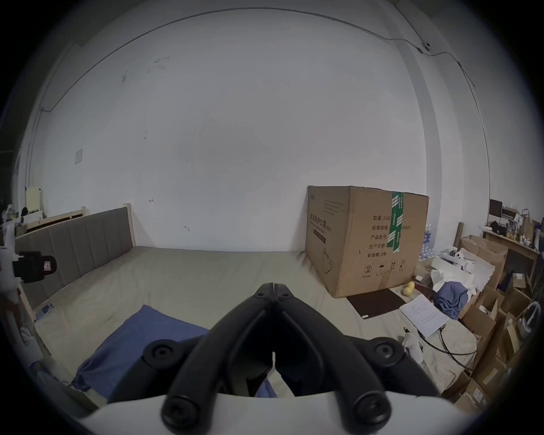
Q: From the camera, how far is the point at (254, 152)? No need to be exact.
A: around 109 centimeters
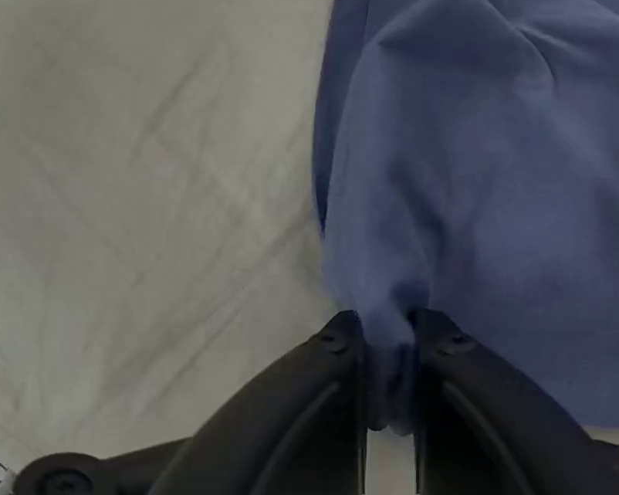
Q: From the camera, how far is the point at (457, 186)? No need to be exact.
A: around 13 centimeters
